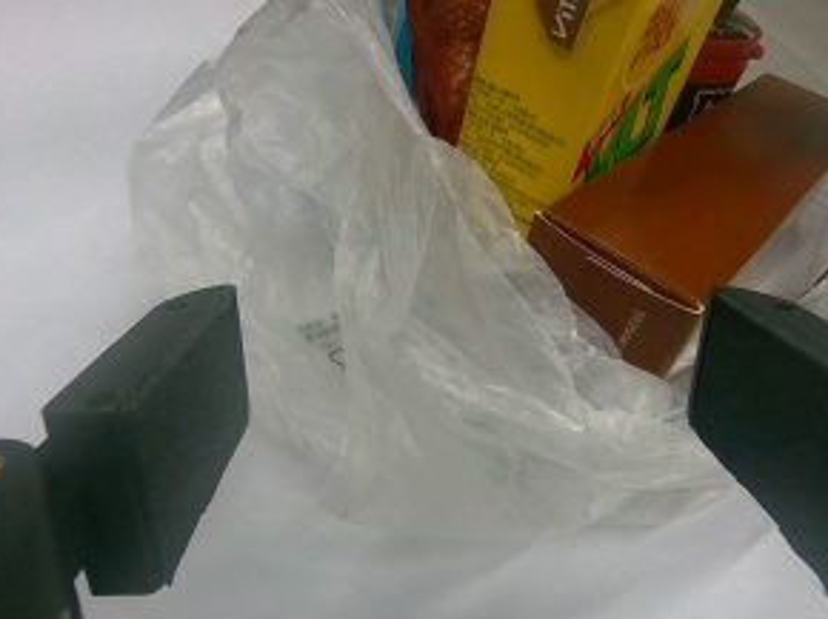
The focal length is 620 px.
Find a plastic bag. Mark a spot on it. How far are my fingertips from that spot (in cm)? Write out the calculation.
Where the fingertips would meet: pixel (484, 377), depth ≈ 11.2 cm
Plastic bag: pixel (435, 375), depth ≈ 12.0 cm
Forward = object depth - fingertip depth = 12.0 - 11.2 = 0.8 cm
Right of the fingertips ≈ -0.9 cm
Down from the fingertips ≈ 0.0 cm
Total distance = sqrt(forward^2 + right^2 + down^2) = sqrt(0.8^2 + (-0.9)^2 + 0.0^2) = 1.2 cm
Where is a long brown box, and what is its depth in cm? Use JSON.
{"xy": [658, 229], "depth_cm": 17.1}
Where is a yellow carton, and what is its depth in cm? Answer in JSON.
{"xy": [586, 61], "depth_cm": 16.0}
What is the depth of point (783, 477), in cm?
8.3
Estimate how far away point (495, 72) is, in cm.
17.6
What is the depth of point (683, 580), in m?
0.160
